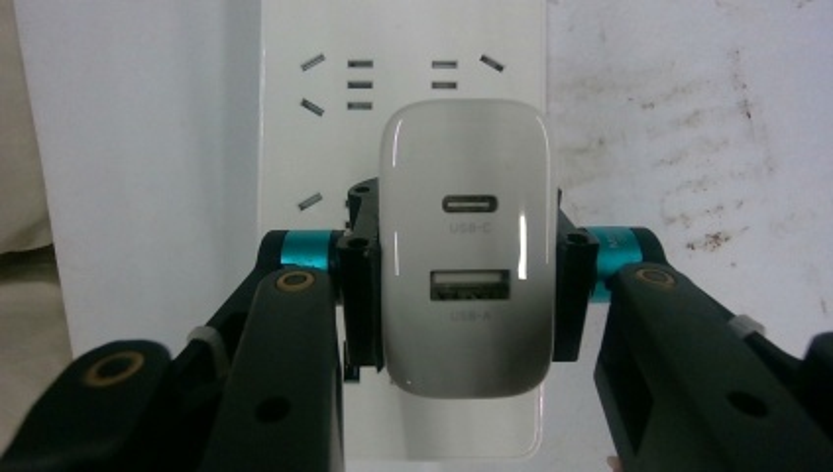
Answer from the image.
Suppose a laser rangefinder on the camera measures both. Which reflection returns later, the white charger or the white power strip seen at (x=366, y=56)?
The white power strip
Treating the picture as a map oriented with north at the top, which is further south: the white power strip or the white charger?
The white charger
